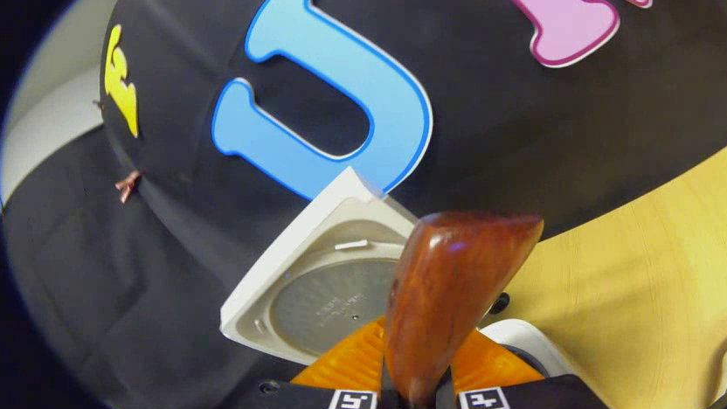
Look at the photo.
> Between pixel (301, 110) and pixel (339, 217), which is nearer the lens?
Pixel (339, 217).
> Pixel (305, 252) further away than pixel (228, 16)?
Nope.
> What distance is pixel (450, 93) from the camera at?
Around 26.2 centimetres.
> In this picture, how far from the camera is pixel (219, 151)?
Around 40.5 centimetres.
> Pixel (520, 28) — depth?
Around 18.3 centimetres.
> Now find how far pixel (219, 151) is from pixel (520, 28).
Around 44.7 centimetres.
